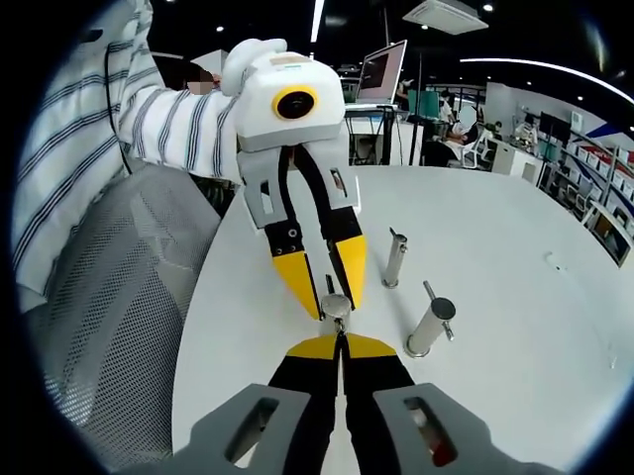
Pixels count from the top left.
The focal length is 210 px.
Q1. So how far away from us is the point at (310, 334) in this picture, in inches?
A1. Looks like 7.0 inches.

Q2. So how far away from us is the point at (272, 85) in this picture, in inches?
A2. Looks like 3.5 inches.

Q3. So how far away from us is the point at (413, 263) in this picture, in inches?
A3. Looks like 9.8 inches.

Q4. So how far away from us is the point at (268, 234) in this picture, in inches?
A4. Looks like 5.1 inches.

